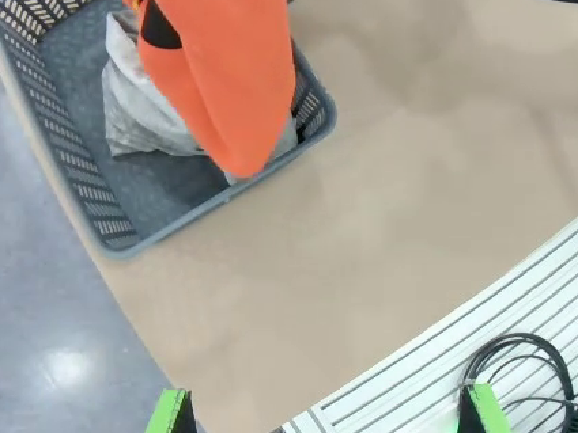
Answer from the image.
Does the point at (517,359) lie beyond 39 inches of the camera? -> no
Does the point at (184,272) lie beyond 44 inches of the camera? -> no
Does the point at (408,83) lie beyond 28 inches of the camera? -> no
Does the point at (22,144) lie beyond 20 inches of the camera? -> yes
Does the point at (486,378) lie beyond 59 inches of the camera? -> no
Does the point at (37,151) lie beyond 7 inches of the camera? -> yes
